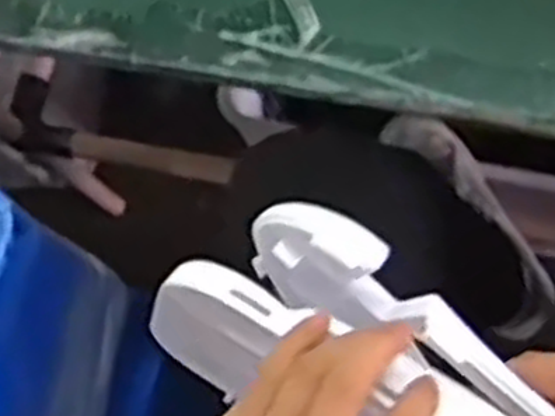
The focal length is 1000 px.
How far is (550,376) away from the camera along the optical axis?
422 mm

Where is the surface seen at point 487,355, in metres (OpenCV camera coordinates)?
(0.088, 0.062, 0.412)

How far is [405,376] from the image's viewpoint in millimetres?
420

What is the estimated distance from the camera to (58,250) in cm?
73.4

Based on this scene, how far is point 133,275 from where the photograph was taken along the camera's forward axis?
1515 mm

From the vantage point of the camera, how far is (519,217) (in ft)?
3.56

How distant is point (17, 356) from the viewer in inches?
27.88

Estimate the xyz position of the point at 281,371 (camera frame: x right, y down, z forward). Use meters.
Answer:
(0.003, 0.064, 0.397)

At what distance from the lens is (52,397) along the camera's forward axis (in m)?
0.78

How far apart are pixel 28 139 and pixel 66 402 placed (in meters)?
0.44

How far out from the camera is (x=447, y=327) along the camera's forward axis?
1.353 ft

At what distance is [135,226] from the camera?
1.48 metres

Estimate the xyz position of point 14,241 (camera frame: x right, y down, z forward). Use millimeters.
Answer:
(-161, 20, 658)
